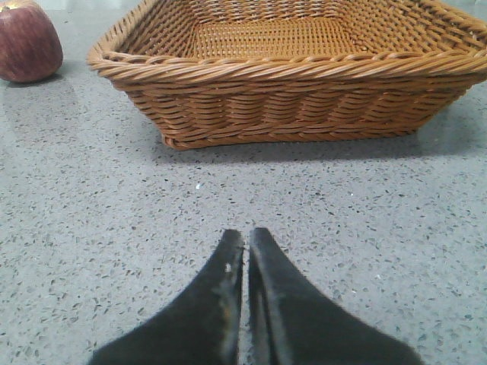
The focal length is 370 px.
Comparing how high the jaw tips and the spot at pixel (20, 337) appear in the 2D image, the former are higher.
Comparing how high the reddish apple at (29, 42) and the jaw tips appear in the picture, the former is higher.
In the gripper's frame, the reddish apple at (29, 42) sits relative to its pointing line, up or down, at 5.8 cm up.
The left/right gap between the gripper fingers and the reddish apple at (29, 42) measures 18.0 cm to the left.
